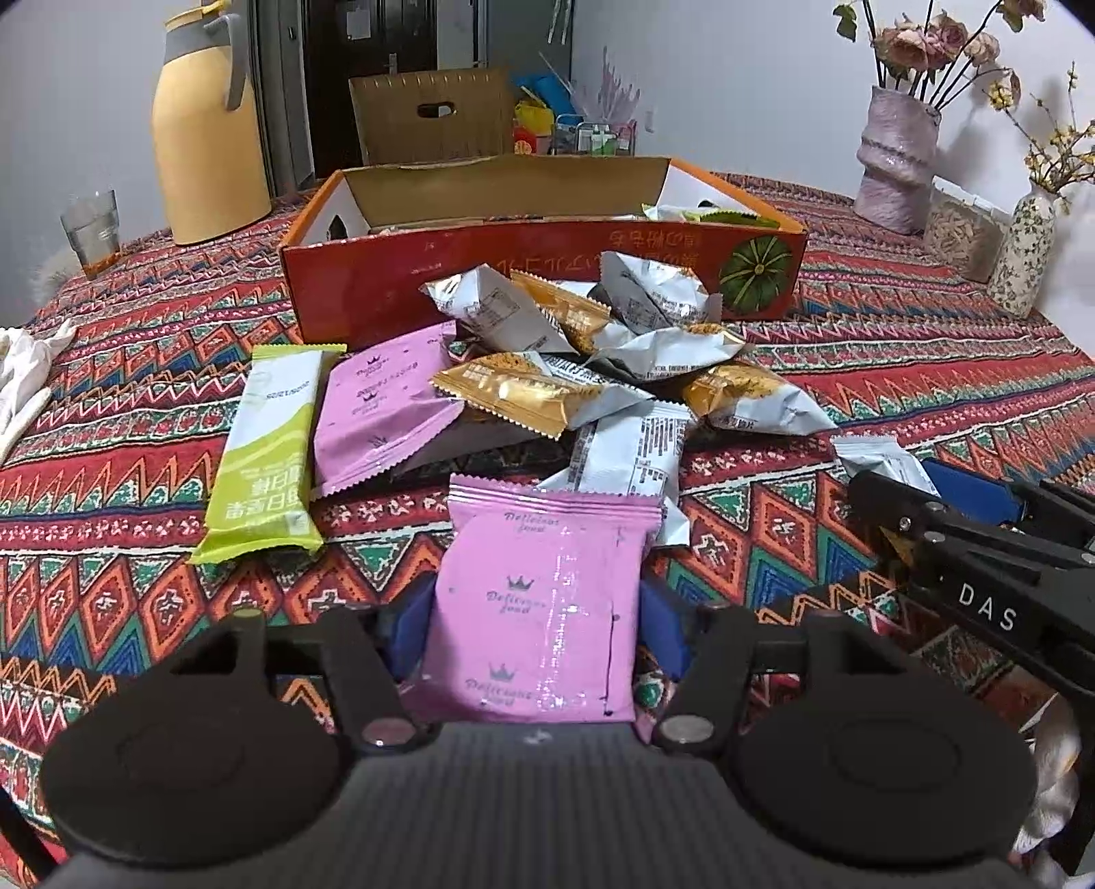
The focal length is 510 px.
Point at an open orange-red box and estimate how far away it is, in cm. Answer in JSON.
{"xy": [384, 288], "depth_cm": 25.6}
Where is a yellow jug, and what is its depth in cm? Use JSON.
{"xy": [206, 137], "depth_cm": 40.1}
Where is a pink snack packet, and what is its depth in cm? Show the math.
Location: (541, 602)
Endpoints: (435, 594), (637, 621)
Apparent size = √((637 - 435)² + (621 - 594)²) = 204 px
True size ≈ 5.6 cm
Depth = focal length · true size / apparent size = 510 · 5.6 / 204 = 14.0 cm
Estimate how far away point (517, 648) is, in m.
0.126
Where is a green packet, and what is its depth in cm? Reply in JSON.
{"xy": [267, 452], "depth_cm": 19.2}
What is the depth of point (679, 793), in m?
0.048
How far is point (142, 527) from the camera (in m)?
0.180
